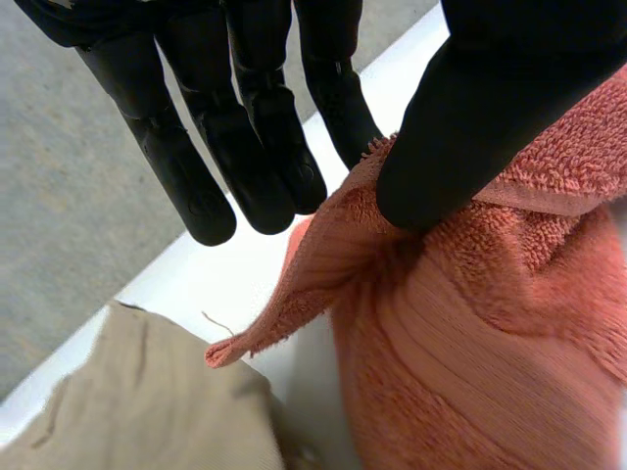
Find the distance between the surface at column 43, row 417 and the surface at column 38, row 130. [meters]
approx 0.397 m

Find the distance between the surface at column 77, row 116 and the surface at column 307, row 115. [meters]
approx 0.350 m

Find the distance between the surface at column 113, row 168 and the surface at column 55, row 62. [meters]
approx 0.148 m

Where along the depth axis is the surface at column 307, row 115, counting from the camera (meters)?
Close to 0.675 m.

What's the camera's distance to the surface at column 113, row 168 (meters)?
About 0.543 m from the camera.

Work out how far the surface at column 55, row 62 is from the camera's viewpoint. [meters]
Maybe 0.494 m.

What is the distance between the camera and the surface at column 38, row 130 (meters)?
Close to 0.496 m.

